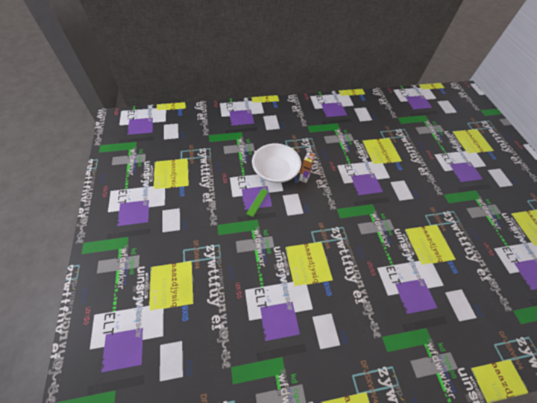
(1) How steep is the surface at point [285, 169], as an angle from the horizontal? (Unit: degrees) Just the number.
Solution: 1
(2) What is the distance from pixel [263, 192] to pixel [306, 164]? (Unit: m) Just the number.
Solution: 0.114
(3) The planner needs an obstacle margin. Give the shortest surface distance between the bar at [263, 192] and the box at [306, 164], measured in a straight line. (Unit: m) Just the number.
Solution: 0.080
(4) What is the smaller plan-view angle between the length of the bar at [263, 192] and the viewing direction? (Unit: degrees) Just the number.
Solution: 22
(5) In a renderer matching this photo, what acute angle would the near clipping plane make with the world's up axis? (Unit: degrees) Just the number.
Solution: 57
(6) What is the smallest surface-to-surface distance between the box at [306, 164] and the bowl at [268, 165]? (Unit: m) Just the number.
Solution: 0.006
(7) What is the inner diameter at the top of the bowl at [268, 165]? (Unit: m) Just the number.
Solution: 0.105
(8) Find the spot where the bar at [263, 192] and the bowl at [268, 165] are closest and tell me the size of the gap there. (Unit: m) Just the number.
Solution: 0.021
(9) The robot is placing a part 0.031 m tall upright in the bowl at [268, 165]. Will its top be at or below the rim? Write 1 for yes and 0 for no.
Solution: 0
